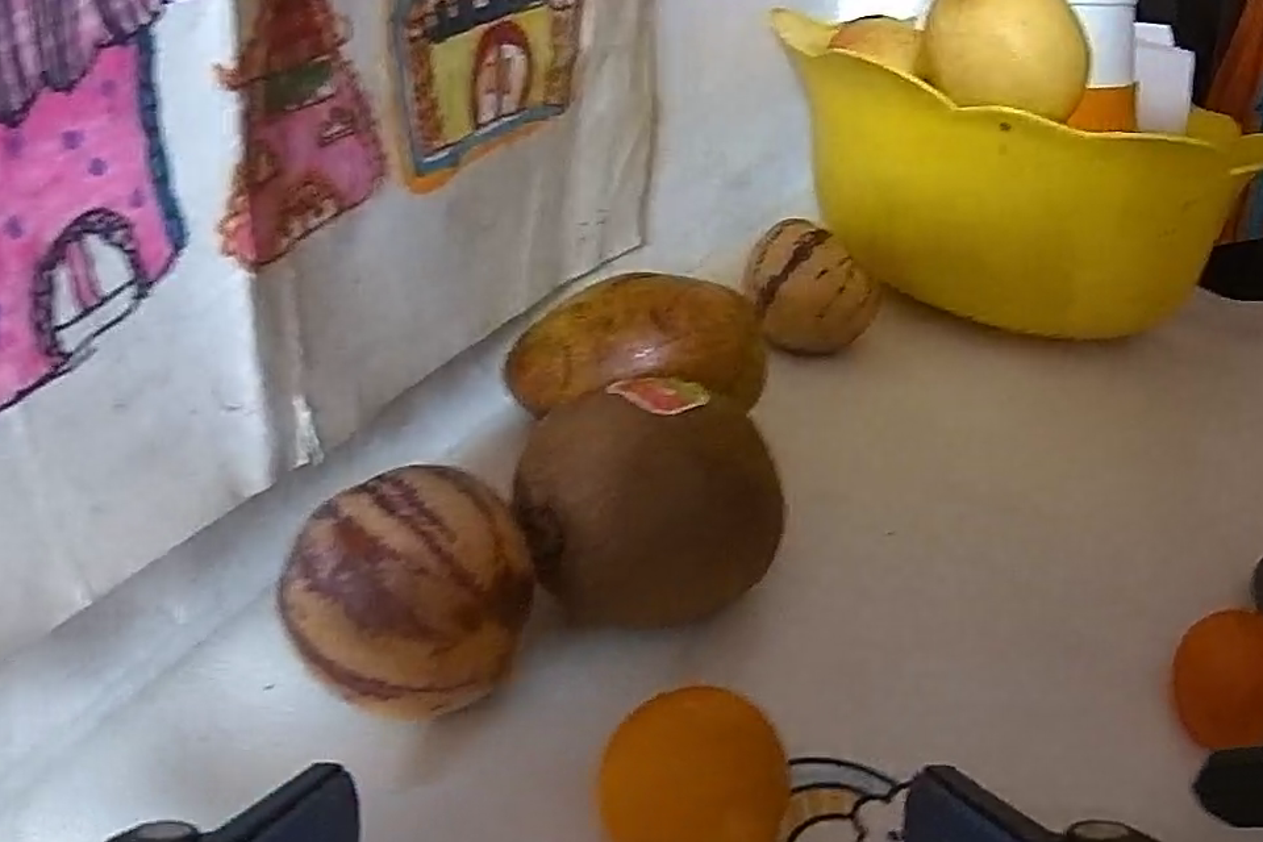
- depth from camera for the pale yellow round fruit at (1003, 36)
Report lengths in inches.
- The depth is 10.1 inches.
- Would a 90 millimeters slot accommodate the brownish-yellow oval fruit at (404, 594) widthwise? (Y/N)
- Y
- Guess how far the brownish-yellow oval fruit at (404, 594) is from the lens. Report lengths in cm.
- 16.9 centimeters.
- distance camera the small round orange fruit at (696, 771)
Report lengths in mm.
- It's about 156 millimeters away.
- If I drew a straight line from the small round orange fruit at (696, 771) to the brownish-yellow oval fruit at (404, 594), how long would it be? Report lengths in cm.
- Roughly 5.9 centimeters.
